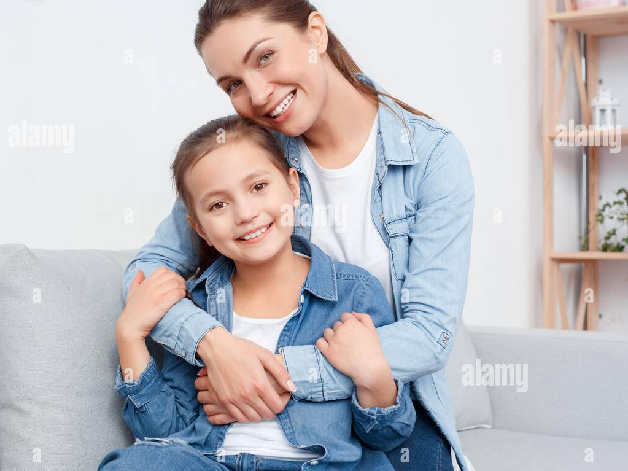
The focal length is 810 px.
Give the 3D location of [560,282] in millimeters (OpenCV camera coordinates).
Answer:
(982, 186, 3233)

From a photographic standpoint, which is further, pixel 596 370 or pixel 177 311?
pixel 596 370

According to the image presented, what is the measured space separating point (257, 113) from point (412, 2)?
6.24 feet

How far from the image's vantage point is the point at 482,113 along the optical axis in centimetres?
307

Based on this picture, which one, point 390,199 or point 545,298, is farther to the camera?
point 545,298

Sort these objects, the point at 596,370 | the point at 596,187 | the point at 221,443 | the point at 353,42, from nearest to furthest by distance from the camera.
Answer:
the point at 221,443
the point at 596,370
the point at 353,42
the point at 596,187

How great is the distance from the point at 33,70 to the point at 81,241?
1.39 feet

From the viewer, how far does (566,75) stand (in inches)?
126

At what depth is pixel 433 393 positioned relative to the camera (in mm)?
1260

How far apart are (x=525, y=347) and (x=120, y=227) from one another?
1.08m

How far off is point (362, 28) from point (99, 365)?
193 centimetres

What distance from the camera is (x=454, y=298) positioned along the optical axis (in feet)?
3.93

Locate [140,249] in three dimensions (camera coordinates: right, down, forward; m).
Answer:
(-0.29, 0.02, 1.36)

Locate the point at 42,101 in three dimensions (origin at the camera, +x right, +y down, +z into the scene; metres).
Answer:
(-0.64, -0.31, 1.91)

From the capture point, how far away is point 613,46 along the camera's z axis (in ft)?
11.3

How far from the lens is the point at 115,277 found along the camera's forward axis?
140 cm

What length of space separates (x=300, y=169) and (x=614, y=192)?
96.8 inches

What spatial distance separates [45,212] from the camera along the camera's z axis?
76.0 inches

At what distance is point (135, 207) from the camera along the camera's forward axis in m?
2.16

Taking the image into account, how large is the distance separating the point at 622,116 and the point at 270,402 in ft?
9.08

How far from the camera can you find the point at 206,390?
3.78 feet

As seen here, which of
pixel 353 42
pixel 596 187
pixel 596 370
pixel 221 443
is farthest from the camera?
pixel 596 187

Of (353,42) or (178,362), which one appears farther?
(353,42)
